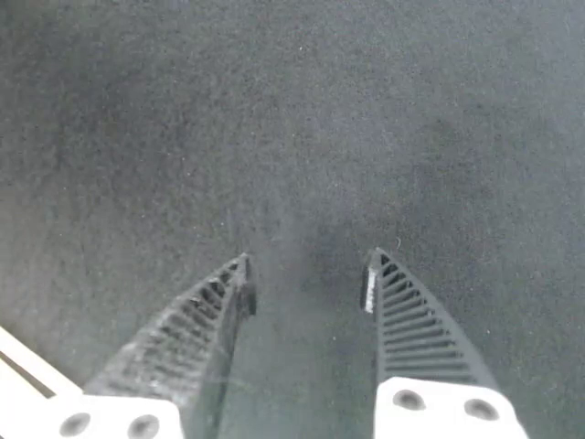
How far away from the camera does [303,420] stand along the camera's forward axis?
17.2 cm

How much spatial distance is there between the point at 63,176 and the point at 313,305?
122mm

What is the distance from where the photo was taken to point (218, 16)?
205mm

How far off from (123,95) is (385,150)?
0.410ft

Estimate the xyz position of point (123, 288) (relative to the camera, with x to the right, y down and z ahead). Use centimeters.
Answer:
(-6.8, 3.1, 17.3)

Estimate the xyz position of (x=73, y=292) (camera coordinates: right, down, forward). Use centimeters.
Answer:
(-8.7, 3.2, 17.1)

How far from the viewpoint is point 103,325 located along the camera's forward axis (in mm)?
169

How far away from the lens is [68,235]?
0.574 ft

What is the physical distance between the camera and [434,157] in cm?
20.3

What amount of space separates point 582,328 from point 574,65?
0.137 metres

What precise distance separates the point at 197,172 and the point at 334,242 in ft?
0.228

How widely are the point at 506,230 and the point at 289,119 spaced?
117mm

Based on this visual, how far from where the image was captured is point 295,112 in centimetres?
19.9

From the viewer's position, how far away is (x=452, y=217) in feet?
0.649

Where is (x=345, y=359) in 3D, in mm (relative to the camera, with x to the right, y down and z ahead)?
(25, 63, 178)

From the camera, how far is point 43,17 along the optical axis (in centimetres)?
19.5

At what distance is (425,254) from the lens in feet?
0.630

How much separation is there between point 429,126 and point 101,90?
0.156 m
